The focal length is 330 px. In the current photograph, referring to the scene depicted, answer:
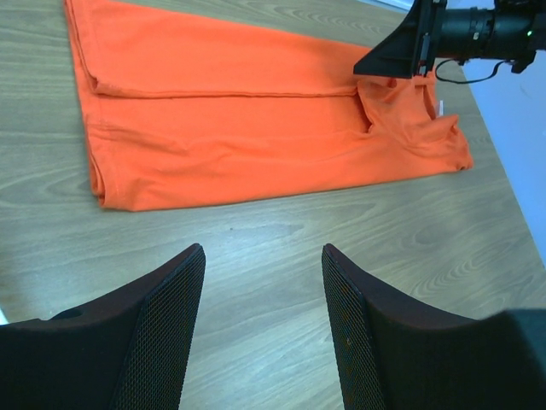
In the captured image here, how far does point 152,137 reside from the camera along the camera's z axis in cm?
32.7

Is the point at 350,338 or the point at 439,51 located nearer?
the point at 350,338

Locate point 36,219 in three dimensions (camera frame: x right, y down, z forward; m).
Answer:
(-0.196, 0.008, 0.271)

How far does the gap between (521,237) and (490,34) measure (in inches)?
18.22

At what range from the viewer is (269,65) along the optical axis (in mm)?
453

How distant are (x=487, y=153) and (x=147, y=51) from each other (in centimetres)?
68.8

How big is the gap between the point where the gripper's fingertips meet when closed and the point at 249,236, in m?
0.218

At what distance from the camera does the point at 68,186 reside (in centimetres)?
29.0

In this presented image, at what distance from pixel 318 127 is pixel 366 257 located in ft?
0.621

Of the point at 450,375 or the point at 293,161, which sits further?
the point at 293,161

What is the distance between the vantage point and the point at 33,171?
0.917 feet

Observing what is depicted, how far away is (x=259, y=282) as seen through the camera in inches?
14.04

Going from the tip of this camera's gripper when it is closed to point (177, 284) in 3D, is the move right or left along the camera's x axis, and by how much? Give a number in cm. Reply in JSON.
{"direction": "left", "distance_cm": 2.5}

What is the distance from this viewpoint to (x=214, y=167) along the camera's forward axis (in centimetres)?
35.8

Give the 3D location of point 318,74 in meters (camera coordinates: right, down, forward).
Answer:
(0.065, -0.202, 0.498)

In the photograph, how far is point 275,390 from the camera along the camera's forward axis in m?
0.331

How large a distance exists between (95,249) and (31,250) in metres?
0.045

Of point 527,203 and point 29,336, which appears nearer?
point 29,336

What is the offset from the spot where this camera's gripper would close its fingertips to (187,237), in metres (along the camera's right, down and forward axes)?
(-0.082, 0.012, 0.181)

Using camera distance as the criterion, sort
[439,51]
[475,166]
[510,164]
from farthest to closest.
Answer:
1. [510,164]
2. [475,166]
3. [439,51]

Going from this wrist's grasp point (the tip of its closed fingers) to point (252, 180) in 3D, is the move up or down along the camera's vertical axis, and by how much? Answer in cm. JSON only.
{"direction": "up", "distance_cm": 4.9}

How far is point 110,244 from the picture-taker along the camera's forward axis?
29.3cm

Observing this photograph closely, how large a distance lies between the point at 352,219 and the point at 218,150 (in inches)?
7.95

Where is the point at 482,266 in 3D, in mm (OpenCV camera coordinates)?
(360, 98, 575)

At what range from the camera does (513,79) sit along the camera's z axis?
70.0cm

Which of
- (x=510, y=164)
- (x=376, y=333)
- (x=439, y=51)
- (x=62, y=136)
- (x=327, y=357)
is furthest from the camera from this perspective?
(x=510, y=164)

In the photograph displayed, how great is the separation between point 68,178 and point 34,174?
25mm
